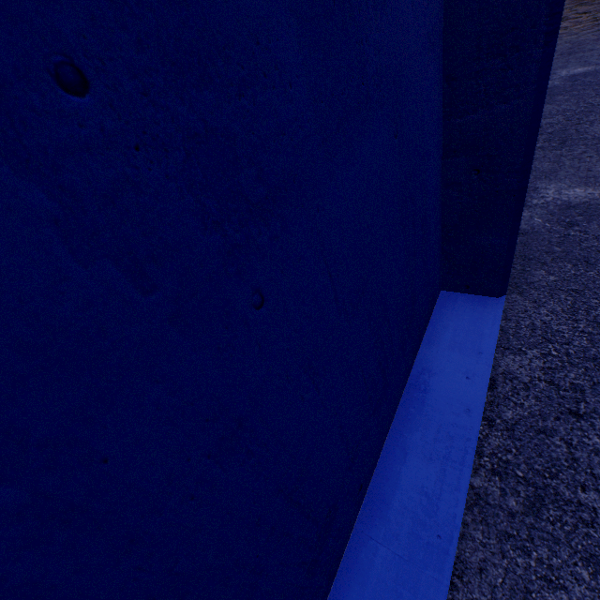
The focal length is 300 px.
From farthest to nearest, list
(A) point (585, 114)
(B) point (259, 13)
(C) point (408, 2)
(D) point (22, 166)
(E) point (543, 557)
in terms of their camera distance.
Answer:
(A) point (585, 114) > (E) point (543, 557) > (C) point (408, 2) > (B) point (259, 13) > (D) point (22, 166)

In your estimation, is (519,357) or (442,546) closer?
(442,546)

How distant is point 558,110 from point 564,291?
14.0ft

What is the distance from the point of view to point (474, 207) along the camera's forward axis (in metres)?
2.13

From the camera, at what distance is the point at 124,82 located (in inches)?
16.9

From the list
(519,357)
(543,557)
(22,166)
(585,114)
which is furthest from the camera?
(585,114)

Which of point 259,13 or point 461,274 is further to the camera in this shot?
point 461,274

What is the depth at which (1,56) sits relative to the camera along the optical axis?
33cm

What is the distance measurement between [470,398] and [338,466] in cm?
119

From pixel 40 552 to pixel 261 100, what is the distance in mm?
873

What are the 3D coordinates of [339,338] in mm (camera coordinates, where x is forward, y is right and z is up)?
(1158, 154, -150)

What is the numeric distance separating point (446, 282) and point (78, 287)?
9.22 feet

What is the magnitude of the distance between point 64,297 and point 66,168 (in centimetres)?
17

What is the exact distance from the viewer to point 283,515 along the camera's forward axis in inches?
40.1

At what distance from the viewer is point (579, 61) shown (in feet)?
19.9

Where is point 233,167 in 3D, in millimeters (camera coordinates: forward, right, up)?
(611, -135, 270)

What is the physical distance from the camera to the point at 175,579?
66 centimetres

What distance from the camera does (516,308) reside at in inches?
97.4

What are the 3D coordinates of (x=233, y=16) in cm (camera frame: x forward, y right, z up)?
(56, -12, 53)

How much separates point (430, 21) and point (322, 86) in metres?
1.10

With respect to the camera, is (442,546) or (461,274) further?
(461,274)

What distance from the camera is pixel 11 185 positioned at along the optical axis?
352 mm

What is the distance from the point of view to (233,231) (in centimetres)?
64
